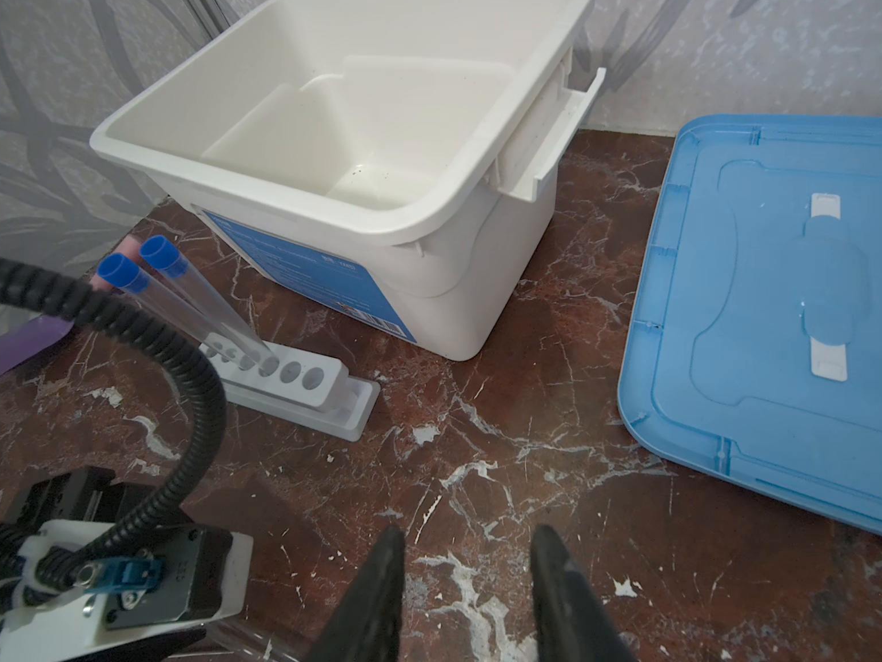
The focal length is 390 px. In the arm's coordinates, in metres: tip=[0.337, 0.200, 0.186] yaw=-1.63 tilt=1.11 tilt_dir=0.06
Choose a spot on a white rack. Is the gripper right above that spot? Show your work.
White rack: at (295, 379)
Where the gripper would land: (526, 588)
Offset right in the image ≈ -0.154 m
Offset up in the image ≈ 0.124 m
Image right, in the arm's axes = (cos(yaw), sin(yaw)) = (cos(-1.63), sin(-1.63)) = (-0.059, -0.998)
Image up, in the arm's axes = (-sin(yaw), cos(yaw)) = (0.998, -0.059)
Move = offset right × image right + offset up × image up = -0.154 × (-0.059, -0.998) + 0.124 × (0.998, -0.059) = (0.133, 0.146) m
Goal = tip + move = (0.337, 0.200) + (0.133, 0.146) = (0.470, 0.346) m
Length of the move = √(0.133² + 0.146²) = 0.197 m
Lined up (within 0.02 m)? 0.197 ≥ 0.02, so no
